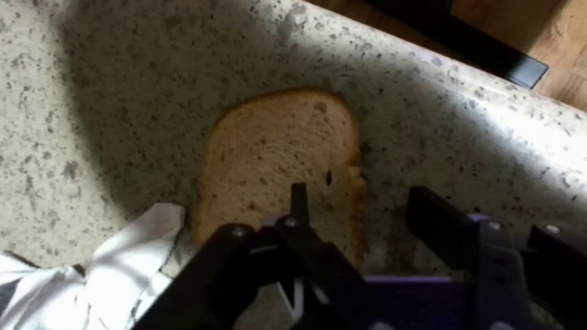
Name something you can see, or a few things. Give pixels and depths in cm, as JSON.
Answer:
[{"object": "counter", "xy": [137, 68], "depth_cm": 22.0}, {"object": "white cloth", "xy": [131, 251], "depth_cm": 20.5}]

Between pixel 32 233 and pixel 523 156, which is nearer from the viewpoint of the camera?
pixel 523 156

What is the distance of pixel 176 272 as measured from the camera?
20.6 cm

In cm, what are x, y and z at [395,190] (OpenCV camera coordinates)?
(4.9, 1.2, 16.5)

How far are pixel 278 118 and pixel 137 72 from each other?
0.113 meters

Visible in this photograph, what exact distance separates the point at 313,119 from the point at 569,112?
11.2 centimetres

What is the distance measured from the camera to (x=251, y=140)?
17.5 cm

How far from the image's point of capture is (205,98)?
7.97 inches

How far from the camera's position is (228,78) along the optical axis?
197mm

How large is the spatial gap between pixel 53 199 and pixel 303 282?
230 mm

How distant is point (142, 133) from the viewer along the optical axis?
0.218 meters

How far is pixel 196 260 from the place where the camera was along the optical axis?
10.1cm

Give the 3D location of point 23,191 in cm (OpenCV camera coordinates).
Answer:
(-20.7, 2.0, 25.6)

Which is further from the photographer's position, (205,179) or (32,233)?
(32,233)

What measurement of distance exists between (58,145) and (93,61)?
0.067 metres

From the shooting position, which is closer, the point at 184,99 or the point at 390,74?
the point at 390,74

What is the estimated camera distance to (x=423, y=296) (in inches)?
3.53

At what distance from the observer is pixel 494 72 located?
0.821 m
